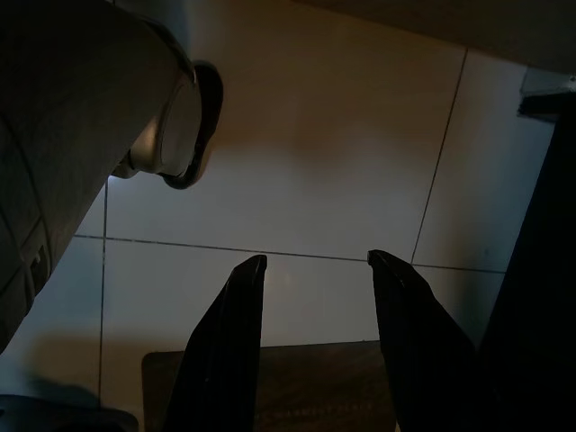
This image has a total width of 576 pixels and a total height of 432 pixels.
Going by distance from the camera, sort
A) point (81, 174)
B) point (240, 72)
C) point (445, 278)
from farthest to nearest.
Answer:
point (445, 278)
point (240, 72)
point (81, 174)

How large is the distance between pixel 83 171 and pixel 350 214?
541 mm

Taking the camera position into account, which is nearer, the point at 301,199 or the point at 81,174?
the point at 81,174

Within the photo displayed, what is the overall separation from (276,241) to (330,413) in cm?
39.1

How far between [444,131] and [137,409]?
0.751 metres

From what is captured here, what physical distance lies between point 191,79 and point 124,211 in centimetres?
38.1

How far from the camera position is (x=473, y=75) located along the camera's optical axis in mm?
603

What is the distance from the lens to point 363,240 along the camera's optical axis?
65.6cm

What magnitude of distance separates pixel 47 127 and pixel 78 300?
1.964 feet

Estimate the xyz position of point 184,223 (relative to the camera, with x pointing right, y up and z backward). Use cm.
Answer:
(-17.2, -1.9, -59.2)

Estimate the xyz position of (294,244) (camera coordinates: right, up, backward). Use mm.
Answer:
(7, -57, -635)

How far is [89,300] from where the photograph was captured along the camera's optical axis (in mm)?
605

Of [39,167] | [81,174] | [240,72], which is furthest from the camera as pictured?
[240,72]

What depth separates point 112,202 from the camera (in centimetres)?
56.5

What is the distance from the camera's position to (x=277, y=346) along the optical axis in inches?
26.91

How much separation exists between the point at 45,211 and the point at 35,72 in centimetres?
4.0

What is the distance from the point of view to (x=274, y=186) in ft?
1.960

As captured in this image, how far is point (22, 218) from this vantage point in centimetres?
9.7

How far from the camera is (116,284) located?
0.604 meters

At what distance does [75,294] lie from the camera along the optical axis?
1.962ft

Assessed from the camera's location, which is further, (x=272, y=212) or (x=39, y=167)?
(x=272, y=212)

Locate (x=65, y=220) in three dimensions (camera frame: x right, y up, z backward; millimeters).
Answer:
(-78, -3, -125)

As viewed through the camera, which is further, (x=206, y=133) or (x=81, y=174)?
(x=206, y=133)
